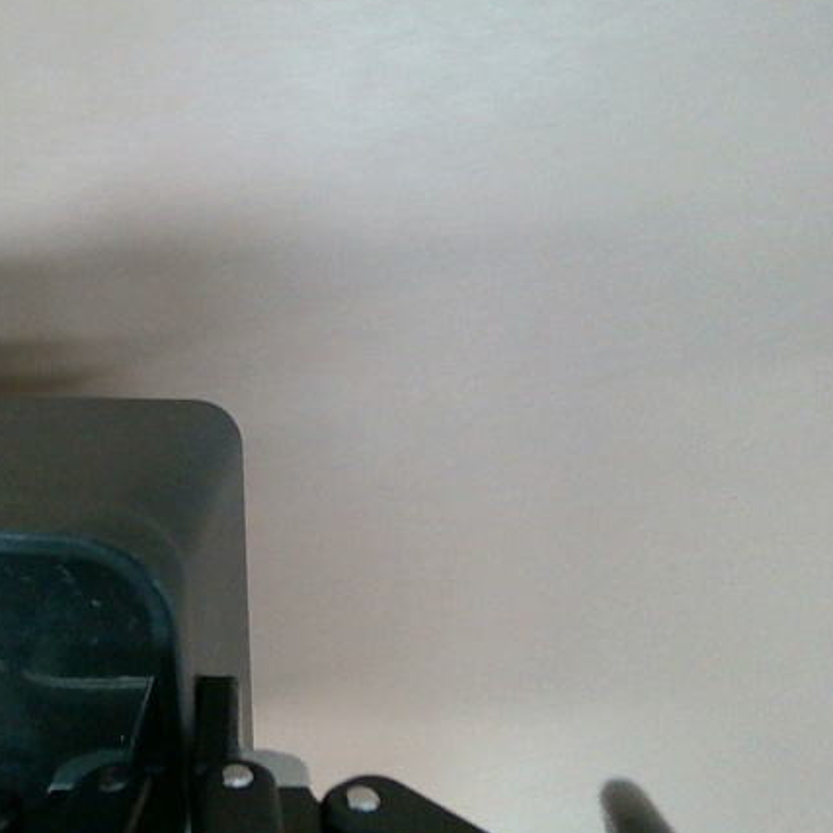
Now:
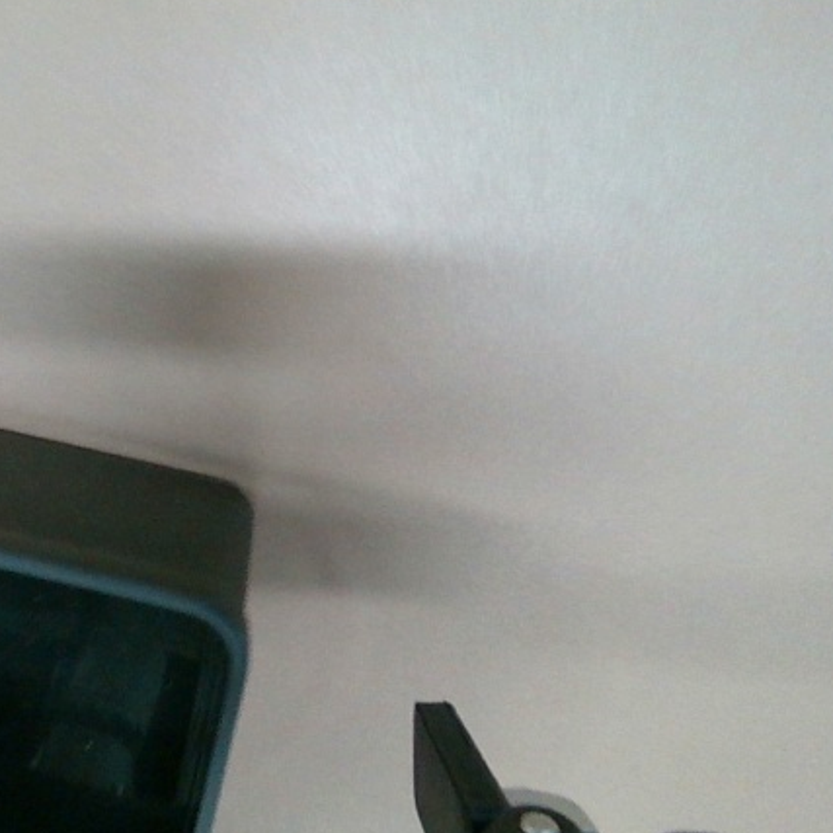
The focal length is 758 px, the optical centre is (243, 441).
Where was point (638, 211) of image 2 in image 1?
out of view
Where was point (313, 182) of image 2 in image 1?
[743, 68]
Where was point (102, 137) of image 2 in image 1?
[568, 87]
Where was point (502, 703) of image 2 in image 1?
out of view
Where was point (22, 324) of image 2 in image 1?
[520, 252]
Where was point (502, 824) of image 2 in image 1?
on the gripper
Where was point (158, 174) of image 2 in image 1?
[618, 101]
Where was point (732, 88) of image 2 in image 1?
out of view
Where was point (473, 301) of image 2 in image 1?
out of view
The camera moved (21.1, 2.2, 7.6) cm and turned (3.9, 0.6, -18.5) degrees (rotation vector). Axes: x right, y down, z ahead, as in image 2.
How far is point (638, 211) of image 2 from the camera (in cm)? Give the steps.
Same point in image 1: out of view, so can't triangulate
Estimated depth ≈ 22.4 cm
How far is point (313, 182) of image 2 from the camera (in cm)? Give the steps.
Same point in image 1: (743, 68)
Lens distortion: small
Corrected for the turn = (743, 68) rotated by (-3.9, -0.6, 18.5) degrees = (802, 301)
Shift in x = 802 - 313 = 489 px
Pixels from centre = 802 - 243 = 559 px
Depth = (focal length · move right - pixels from centre · move ahead) / shift = (758 · 21.1 - 559 · 7.6) / 489 = (15993.8 - 4248.4) / 489 = 11745.4 / 489 = 24.0 cm
